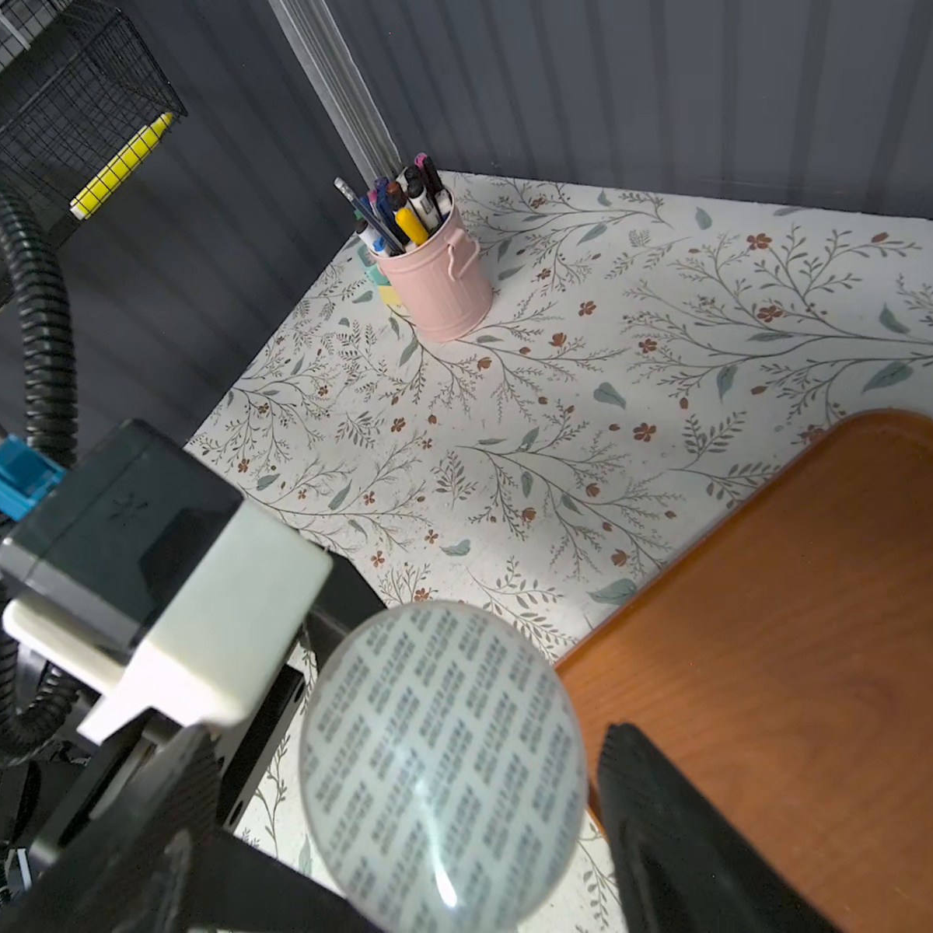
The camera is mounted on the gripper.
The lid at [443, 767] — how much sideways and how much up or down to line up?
0.005 m right and 0.005 m down
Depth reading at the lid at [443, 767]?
Approximately 0.099 m
